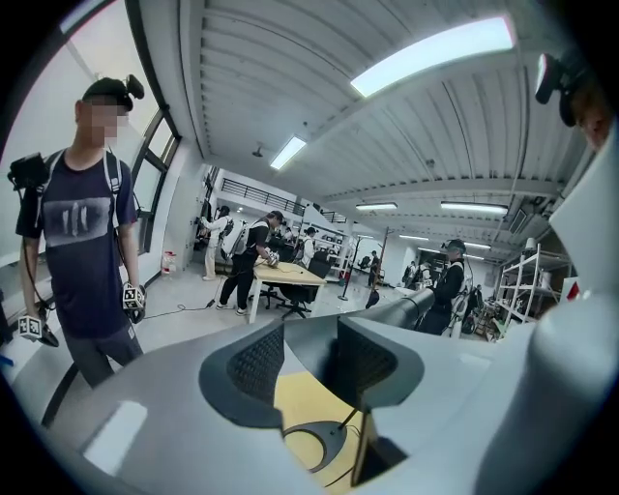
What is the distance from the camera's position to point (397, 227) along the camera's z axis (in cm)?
453.4

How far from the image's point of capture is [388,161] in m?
2.051

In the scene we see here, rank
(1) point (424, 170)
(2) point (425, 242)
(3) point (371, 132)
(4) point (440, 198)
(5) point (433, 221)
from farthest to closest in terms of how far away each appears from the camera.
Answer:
(2) point (425, 242) > (5) point (433, 221) > (4) point (440, 198) > (1) point (424, 170) > (3) point (371, 132)

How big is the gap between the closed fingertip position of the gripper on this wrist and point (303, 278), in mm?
1816

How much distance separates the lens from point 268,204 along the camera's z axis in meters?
5.489

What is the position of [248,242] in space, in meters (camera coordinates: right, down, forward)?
(-0.740, -0.072, 1.714)

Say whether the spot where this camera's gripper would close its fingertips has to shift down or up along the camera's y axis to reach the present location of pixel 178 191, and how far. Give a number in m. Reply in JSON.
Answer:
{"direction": "up", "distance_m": 1.017}

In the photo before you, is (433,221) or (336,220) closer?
(433,221)

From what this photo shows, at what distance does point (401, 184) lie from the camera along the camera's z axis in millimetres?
2536

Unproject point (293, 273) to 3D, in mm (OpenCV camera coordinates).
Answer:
(-210, 357, 2036)

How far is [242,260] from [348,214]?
3767 millimetres

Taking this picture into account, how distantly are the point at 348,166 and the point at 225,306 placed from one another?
3.263m

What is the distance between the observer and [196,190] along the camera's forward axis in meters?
2.085

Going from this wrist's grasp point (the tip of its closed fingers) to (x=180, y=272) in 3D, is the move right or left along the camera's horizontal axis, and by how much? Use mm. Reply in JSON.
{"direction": "left", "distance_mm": 2278}

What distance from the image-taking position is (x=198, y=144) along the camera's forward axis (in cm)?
219.5

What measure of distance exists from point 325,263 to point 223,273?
2.459 m

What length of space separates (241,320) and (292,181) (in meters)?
3.745

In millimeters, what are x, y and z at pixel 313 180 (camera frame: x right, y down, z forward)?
(145, -1800, 3655)

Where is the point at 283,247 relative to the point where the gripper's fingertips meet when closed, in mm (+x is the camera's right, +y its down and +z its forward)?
(-486, -54, 2704)

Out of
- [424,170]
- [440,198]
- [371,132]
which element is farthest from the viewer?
[440,198]

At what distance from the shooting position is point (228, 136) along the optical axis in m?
2.240

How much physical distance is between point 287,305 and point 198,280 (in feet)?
5.761

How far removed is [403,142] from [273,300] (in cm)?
326.7

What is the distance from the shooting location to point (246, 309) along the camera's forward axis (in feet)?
6.589

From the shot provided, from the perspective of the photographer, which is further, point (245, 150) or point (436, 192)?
point (245, 150)

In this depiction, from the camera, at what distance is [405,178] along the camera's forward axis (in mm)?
2305

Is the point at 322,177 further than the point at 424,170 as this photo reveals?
Yes
